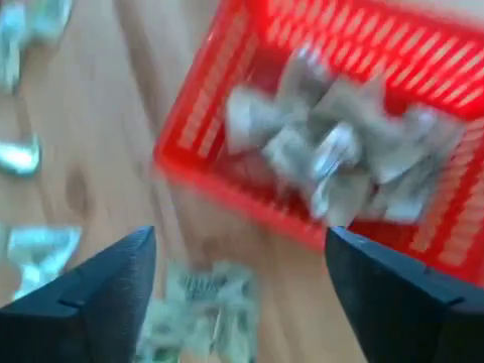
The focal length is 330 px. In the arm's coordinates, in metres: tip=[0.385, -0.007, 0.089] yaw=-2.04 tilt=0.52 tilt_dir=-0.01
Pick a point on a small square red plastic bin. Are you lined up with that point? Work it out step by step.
Small square red plastic bin: pixel (454, 67)
Going straight down, the gripper lands at: (270, 227)
Error right in the image ≈ 0.091 m
Error up in the image ≈ 0.079 m
Image right, in the arm's axes = (cos(yaw), sin(yaw)) = (cos(-2.04), sin(-2.04)) = (-0.452, -0.892)
Image up, in the arm's axes = (-sin(yaw), cos(yaw)) = (0.892, -0.452)
Move = error right * image right + error up * image up = 0.091 * (-0.452, -0.892) + 0.079 * (0.892, -0.452) = (0.029, -0.117) m
Target = tip + move = (0.385, -0.007) + (0.029, -0.117) = (0.414, -0.124) m
Length of the move = sqrt(0.029^2 + (-0.117)^2) = 0.121 m
Lined up (within 0.02 m)? 0.121 >= 0.02, so no
